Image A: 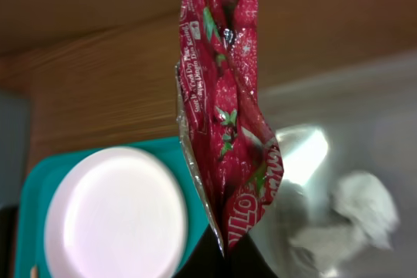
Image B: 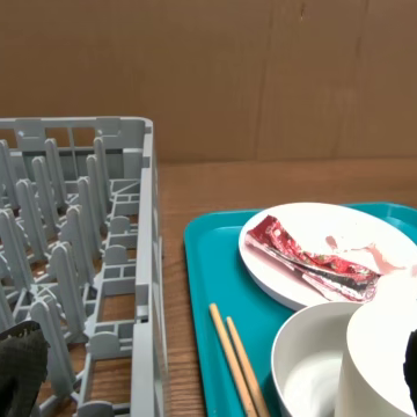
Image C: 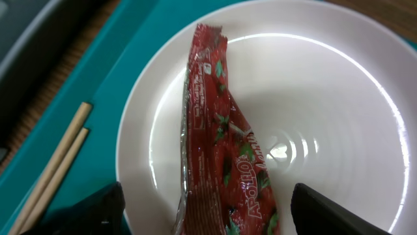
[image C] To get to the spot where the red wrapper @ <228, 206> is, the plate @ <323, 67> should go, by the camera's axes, 6.2 cm to the left, 7.9 cm down and 1.8 cm back.
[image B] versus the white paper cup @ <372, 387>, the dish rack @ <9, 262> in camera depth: farther
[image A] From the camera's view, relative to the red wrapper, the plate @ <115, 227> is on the left.
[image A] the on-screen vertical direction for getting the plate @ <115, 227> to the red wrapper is up
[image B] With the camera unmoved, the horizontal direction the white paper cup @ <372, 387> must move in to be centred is left.
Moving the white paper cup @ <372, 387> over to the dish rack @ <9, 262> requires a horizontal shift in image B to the left.
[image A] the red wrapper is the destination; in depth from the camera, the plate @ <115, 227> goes closer
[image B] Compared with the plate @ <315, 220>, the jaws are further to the left in the image.
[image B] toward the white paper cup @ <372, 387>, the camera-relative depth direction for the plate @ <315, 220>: closer
